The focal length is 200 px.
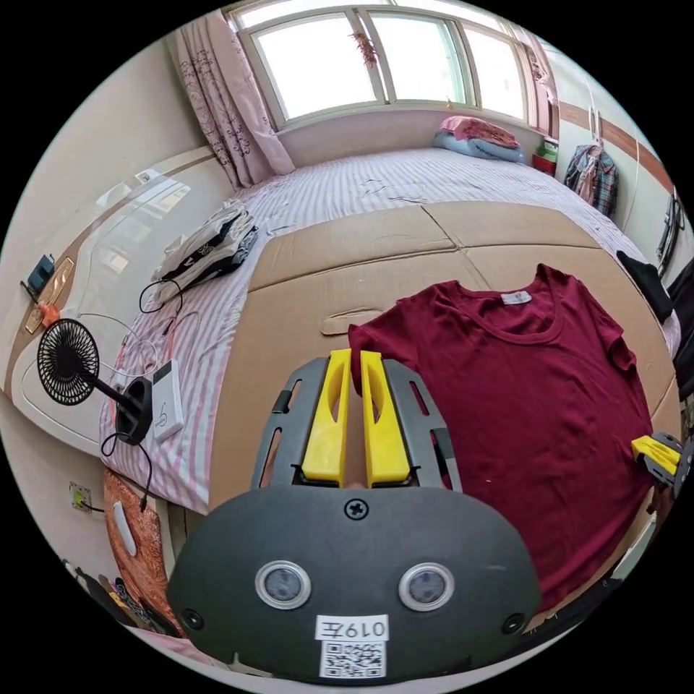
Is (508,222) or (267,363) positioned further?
(508,222)

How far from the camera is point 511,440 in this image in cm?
17.9

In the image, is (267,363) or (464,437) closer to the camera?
(464,437)

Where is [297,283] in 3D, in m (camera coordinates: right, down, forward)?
(-0.112, -0.144, 0.411)

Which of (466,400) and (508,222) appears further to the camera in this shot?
(508,222)

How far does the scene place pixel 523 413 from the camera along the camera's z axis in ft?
0.623

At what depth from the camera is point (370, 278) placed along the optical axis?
37.0 cm

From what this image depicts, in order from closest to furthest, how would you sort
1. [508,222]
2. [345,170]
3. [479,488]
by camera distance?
1. [479,488]
2. [508,222]
3. [345,170]

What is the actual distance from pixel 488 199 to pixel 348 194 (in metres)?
0.558

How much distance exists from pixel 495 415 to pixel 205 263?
0.784m

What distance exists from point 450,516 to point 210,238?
2.280 feet

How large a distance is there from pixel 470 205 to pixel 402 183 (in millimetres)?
378

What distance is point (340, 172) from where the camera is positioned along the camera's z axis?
0.937 meters

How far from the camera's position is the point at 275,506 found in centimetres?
4.5

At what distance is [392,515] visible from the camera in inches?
1.74

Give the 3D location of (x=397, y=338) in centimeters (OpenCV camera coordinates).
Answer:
(6.7, -1.8, 28.0)

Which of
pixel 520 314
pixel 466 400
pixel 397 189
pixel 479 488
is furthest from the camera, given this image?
pixel 397 189

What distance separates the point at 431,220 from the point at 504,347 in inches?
15.57

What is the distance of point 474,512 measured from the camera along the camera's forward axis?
0.041 metres

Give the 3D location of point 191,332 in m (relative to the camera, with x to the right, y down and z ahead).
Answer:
(-0.413, -0.048, 0.433)

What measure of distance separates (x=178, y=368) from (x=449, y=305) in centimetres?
58.3

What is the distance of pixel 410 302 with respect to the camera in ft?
1.008

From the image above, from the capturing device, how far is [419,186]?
640 millimetres
